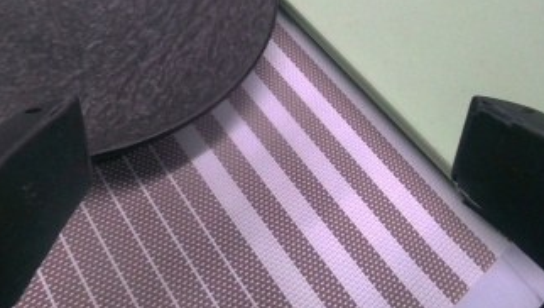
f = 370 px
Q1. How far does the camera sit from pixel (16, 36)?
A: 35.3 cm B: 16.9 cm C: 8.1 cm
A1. B: 16.9 cm

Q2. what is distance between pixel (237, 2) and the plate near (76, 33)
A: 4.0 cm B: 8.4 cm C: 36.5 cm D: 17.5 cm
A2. B: 8.4 cm

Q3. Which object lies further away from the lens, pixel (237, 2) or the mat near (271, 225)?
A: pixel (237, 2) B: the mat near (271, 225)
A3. A: pixel (237, 2)

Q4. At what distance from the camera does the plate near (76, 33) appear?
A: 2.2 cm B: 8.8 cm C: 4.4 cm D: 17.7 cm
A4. D: 17.7 cm

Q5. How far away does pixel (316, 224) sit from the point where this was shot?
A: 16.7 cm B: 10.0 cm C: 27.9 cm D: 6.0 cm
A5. A: 16.7 cm

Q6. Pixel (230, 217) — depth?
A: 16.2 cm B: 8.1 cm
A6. A: 16.2 cm

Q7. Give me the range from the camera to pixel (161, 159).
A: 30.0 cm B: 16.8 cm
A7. B: 16.8 cm

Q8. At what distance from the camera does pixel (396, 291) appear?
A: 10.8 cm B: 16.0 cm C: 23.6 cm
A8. B: 16.0 cm

